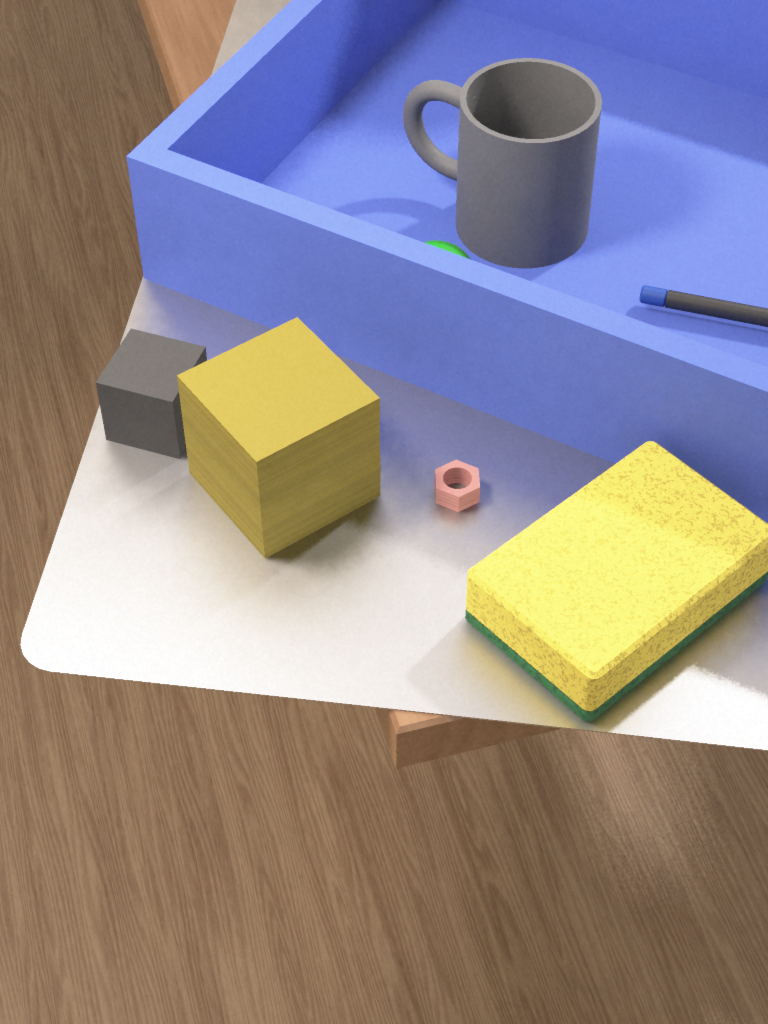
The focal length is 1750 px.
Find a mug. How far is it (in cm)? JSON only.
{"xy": [512, 176], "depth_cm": 82.8}
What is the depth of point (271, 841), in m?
1.472
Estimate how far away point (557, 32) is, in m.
1.001
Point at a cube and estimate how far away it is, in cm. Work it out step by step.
Pixel: (147, 392)
Edges: (133, 446), (160, 336)
Size in the image = sqrt((160 - 133)**2 + (446 - 336)**2) = 113 px
True size ~ 5.1 cm
Depth = focal length * true size / size in the image = 1750 * 5.1 / 113 = 79.0 cm
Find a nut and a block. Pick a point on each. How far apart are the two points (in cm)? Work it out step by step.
Nut: at (461, 476), depth ~ 77.6 cm
Block: at (281, 435), depth ~ 71.4 cm
Gap in the image plane ~ 7.8 cm
Depth gap = 77.6 - 71.4 = 6.2 cm
Distance = sqrt(gap in the image plane**2 + depth gap**2) = sqrt(7.8**2 + 6.2**2) = 10.0 cm
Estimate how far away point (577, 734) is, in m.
1.541
